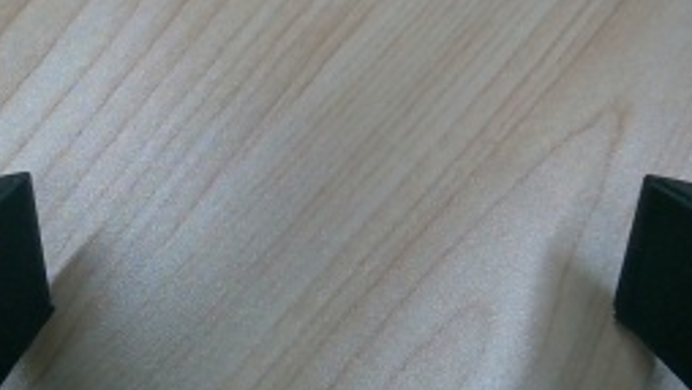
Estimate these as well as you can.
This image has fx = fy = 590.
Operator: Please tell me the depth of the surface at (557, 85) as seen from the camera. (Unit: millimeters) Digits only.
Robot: 120
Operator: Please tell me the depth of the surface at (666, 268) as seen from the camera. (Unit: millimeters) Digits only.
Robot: 81
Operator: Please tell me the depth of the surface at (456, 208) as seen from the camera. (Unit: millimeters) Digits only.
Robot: 107
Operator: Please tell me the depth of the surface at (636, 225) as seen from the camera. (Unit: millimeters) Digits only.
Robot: 86
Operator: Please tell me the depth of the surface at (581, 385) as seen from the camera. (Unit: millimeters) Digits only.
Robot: 97
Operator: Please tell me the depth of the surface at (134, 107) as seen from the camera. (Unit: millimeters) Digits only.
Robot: 109
